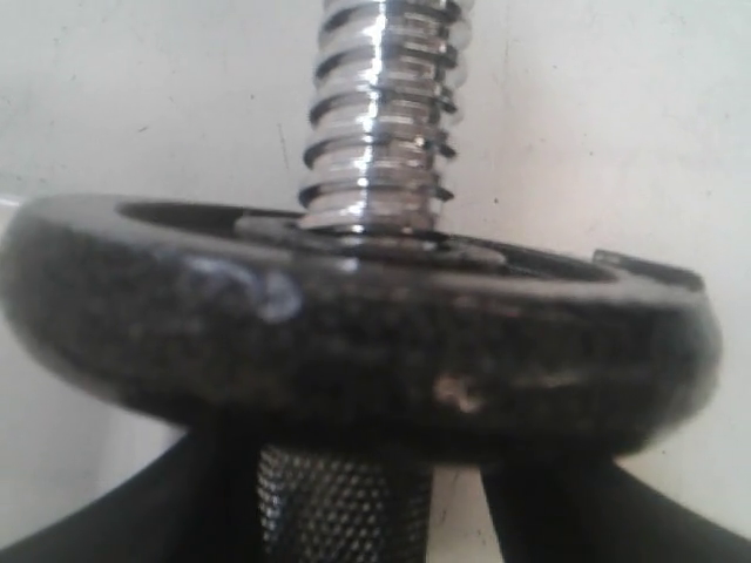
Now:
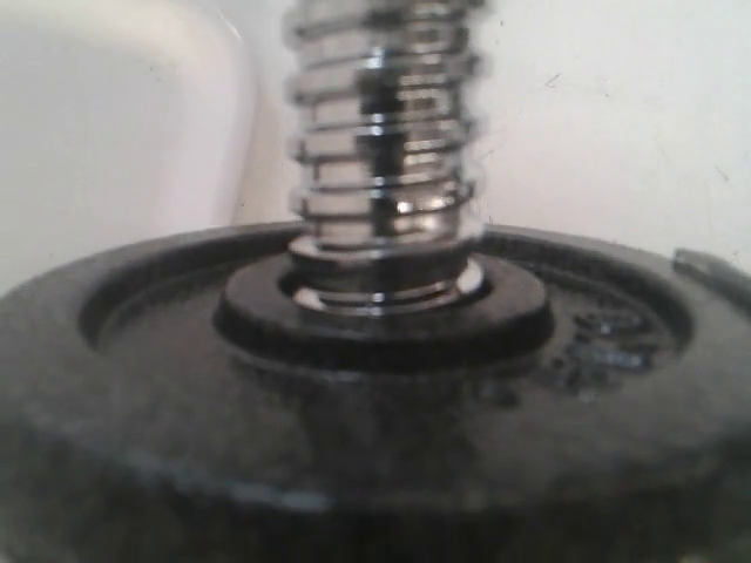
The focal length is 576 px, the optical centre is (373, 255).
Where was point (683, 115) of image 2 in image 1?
[743, 257]
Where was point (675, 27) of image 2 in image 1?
[720, 150]
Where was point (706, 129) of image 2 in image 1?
out of view
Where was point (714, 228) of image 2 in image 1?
out of view
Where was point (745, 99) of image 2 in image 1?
out of view
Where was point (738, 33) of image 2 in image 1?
out of view
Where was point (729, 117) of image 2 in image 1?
out of view
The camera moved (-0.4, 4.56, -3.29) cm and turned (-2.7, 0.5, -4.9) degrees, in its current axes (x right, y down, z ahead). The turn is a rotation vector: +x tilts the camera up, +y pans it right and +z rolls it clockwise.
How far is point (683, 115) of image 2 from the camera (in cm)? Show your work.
Same point in image 1: (743, 257)
Lens distortion: small
Corrected for the turn = (743, 257) rotated by (2.7, -0.5, 4.9) degrees = (735, 261)
Parallax in y = 261 - 115 = 146 px
Pixels from centre = 261 - 255 = 6 px
Depth = (focal length * move down - pixels from centre * move ahead) / parallax = (576 * 4.56 - 6 * (-3.29)) / 146 = (2626.56 - (-19.74)) / 146 = 2646.3 / 146 = 18.1 cm
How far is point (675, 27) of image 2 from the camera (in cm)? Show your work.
Same point in image 1: (720, 150)
Lens distortion: small
Corrected for the turn = (720, 150) rotated by (2.7, -0.5, 4.9) degrees = (725, 152)
Parallax in y = 152 - 27 = 125 px
Pixels from centre = 152 - 255 = -103 px
Depth = (focal length * move down - pixels from centre * move ahead) / parallax = (576 * 4.56 - (-103) * (-3.29)) / 125 = (2626.56 - 338.87) / 125 = 2287.69 / 125 = 18.3 cm
